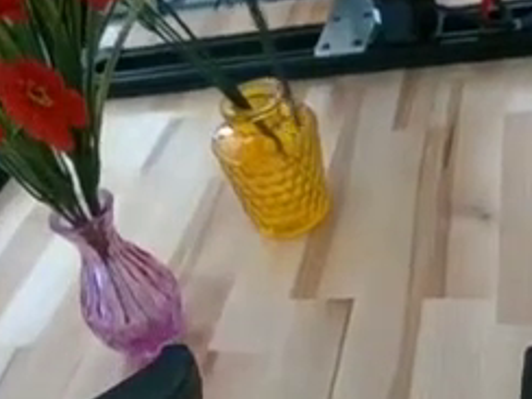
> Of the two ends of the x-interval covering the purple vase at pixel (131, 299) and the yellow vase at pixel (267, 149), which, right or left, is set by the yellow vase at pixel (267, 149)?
Right
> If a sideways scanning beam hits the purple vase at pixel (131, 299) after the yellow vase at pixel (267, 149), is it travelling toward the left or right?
Left
